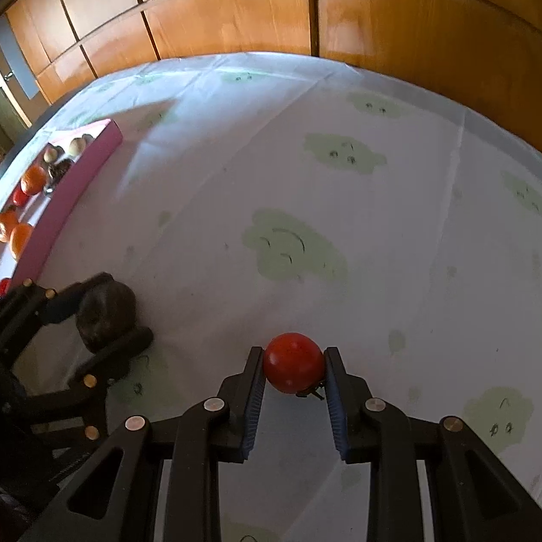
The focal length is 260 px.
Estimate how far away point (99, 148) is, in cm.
18.8
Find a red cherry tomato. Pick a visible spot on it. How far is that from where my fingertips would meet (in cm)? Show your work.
Where the fingertips would meet: at (295, 356), depth ~ 12.9 cm
Red cherry tomato: at (293, 361), depth ~ 10.3 cm
Forward = object depth - fingertip depth = 10.3 - 12.9 = -2.6 cm
Right of the fingertips ~ -0.1 cm
Down from the fingertips ~ -0.6 cm
Total distance = sqrt(forward**2 + right**2 + down**2) = sqrt((-2.6)**2 + (-0.1)**2 + (-0.6)**2) = 2.7 cm
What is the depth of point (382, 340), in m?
0.135
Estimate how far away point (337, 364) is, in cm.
10.2
